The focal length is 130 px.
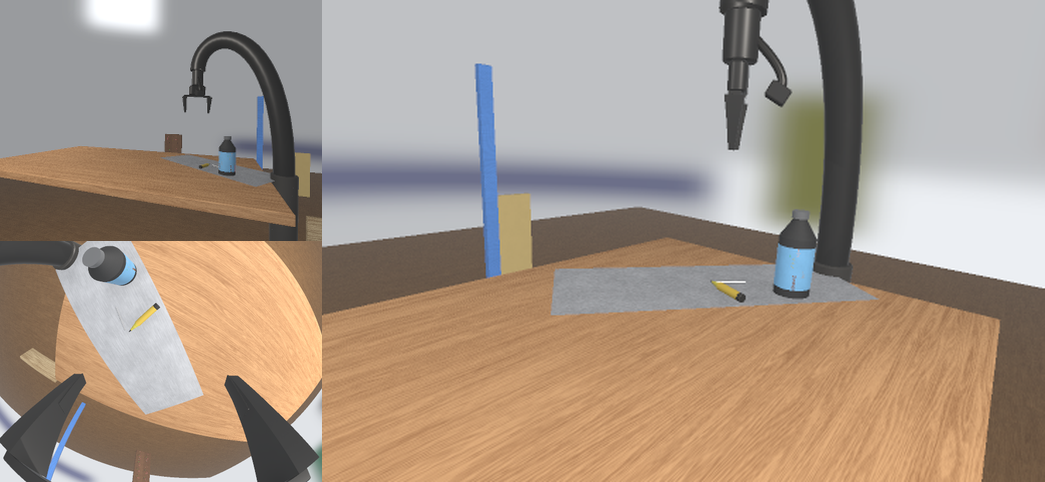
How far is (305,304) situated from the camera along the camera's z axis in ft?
0.782

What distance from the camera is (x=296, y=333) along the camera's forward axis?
0.294 meters

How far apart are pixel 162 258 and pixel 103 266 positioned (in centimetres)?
16.1

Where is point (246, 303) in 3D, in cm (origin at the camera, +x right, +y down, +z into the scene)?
(22.3, -15.7, 27.8)

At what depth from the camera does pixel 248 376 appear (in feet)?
1.249

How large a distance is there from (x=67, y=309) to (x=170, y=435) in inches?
88.16

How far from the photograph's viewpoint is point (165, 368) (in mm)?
373

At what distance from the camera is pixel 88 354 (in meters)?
0.359

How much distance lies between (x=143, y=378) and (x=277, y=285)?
501 mm

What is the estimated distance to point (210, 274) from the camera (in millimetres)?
255

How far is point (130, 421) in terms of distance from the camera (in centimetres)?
185.8

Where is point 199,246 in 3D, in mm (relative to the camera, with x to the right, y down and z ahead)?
(84, -276, 222)

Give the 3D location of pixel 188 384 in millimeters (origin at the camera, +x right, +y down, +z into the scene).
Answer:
(85, 70, 397)

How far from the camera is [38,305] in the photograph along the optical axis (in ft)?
3.514

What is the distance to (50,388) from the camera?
1655mm

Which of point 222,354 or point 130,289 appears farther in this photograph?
point 222,354

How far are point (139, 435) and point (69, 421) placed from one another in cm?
145.1

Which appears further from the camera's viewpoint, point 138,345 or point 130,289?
point 138,345

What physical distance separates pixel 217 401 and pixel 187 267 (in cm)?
43.2

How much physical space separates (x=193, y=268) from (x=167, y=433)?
224.2 cm
